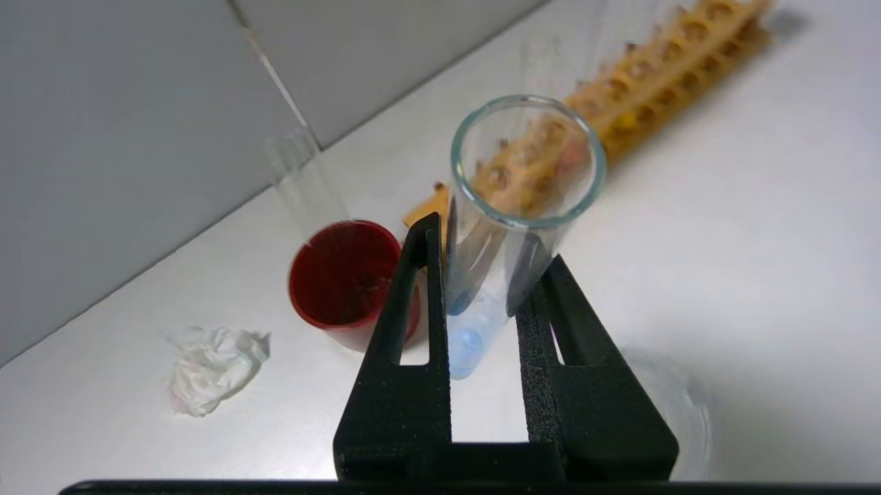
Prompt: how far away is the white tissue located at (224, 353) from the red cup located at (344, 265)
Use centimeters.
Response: 12.9 centimeters

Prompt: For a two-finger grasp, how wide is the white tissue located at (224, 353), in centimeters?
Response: 7.7 centimeters

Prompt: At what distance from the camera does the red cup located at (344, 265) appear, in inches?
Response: 13.7 inches

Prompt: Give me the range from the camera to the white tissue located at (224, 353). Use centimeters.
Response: 36.7 centimeters

